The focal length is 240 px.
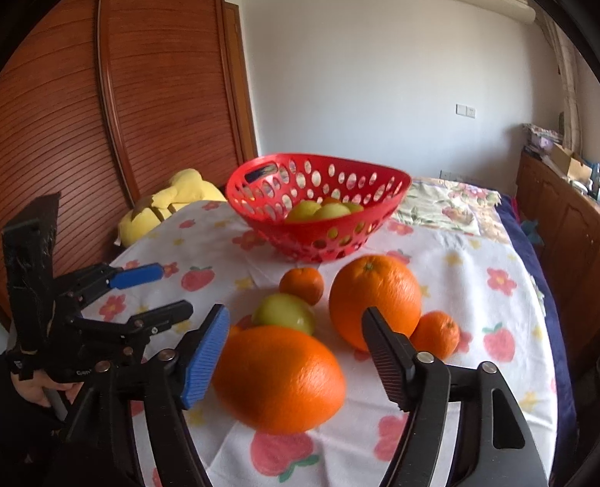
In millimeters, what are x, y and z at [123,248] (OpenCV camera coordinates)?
(-553, 14, 594)

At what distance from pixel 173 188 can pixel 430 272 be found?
72.5 cm

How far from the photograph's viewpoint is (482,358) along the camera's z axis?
15.9 cm

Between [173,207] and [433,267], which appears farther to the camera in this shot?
[173,207]

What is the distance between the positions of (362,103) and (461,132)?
856mm

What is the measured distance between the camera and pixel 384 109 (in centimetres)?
161.7

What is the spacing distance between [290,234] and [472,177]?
82.40 inches

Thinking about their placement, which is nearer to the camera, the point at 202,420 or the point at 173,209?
the point at 202,420

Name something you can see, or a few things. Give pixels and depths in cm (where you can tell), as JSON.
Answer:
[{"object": "red perforated basket", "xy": [398, 183]}, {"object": "floral quilt", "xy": [448, 207], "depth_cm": 93.2}, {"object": "slatted wooden door", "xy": [109, 126], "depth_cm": 55.0}, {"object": "green fruit", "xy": [284, 313], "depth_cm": 18.7}]

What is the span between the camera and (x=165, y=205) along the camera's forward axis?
2.099 ft

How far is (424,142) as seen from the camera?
1635 mm

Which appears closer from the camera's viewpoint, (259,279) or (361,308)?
(361,308)

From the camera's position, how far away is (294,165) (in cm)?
39.7

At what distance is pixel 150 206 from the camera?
600 mm

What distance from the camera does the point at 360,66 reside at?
1464mm

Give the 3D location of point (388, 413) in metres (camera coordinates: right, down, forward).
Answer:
(0.070, 0.134, 0.142)

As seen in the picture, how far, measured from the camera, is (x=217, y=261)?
0.323 meters

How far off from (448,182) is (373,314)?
132.0cm
